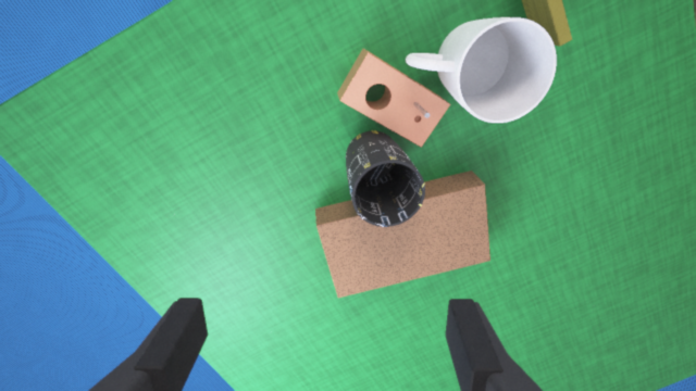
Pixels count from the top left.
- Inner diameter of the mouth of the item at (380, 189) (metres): 0.068 meters
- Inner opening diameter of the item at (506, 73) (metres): 0.092 meters
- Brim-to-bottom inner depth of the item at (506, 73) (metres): 0.081 meters
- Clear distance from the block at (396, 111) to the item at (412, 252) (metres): 0.063 meters
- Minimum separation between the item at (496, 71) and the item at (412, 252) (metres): 0.091 meters
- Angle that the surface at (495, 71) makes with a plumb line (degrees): 90°
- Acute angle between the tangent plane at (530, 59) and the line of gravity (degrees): 5°
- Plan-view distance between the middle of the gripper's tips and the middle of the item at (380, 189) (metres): 0.115 meters
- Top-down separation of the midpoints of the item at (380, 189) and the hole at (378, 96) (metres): 0.081 meters
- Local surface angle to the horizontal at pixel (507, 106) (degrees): 86°
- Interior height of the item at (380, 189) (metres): 0.105 meters
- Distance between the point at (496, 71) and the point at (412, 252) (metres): 0.237 meters
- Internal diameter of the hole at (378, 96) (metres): 0.028 meters
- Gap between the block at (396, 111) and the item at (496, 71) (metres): 0.007 meters
